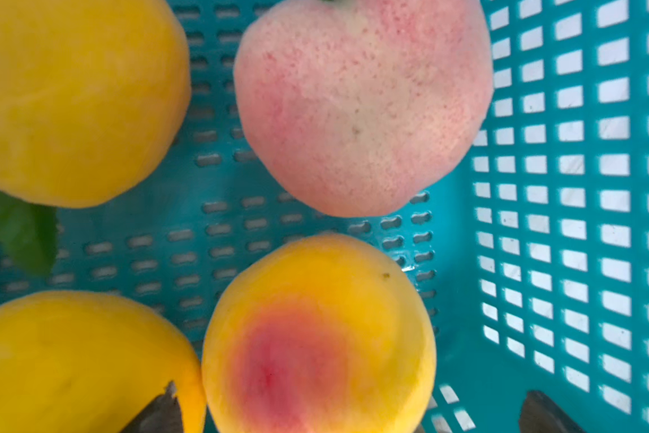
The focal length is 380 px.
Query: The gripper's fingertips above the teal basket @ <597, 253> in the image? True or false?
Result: False.
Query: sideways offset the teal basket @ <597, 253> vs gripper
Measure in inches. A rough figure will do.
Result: 3 inches to the right.
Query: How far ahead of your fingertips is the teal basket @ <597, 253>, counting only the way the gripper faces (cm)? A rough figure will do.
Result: ~4 centimeters.
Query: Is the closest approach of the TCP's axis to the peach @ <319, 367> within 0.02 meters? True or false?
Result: True.
